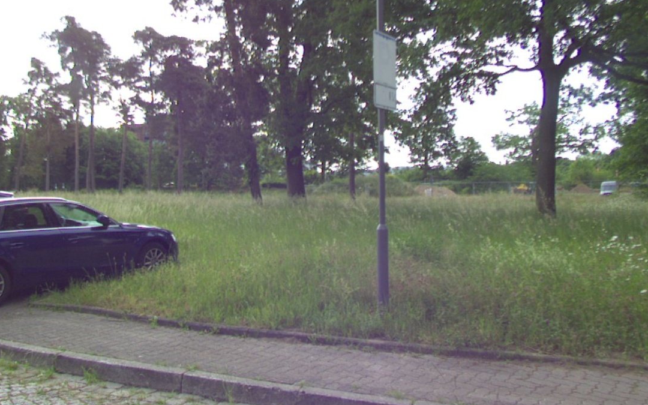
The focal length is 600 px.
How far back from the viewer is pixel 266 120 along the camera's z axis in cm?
3444

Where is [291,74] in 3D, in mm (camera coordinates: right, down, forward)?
(-1913, -7203, 34445)

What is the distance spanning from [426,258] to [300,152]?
3053 centimetres

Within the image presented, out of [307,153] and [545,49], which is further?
[307,153]

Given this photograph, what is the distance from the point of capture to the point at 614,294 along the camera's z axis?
6436mm

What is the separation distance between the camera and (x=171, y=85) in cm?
6408

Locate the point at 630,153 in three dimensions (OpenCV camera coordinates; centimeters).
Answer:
(2037, -329, 4370)

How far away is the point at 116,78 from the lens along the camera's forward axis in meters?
63.5

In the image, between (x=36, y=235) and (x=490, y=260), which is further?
(x=36, y=235)

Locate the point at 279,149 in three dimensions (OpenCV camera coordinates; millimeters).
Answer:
(-2483, -2798, 32670)

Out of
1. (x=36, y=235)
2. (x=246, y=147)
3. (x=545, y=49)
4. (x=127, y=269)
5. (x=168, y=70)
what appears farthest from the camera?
(x=168, y=70)

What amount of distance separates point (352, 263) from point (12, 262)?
452 cm

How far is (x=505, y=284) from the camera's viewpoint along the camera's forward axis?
6.39 m

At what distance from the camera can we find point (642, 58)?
24364 mm

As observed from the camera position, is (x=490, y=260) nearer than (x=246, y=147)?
Yes

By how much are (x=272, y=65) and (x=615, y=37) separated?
54.5 ft

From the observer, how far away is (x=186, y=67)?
67.4 meters

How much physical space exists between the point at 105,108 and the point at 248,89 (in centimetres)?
4567

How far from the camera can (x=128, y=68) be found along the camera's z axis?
225ft

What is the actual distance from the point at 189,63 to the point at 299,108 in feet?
119

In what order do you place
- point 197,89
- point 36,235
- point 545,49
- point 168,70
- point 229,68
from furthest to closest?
point 168,70 > point 197,89 > point 229,68 > point 545,49 > point 36,235

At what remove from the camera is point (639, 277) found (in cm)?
652

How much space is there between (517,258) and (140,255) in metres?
5.58
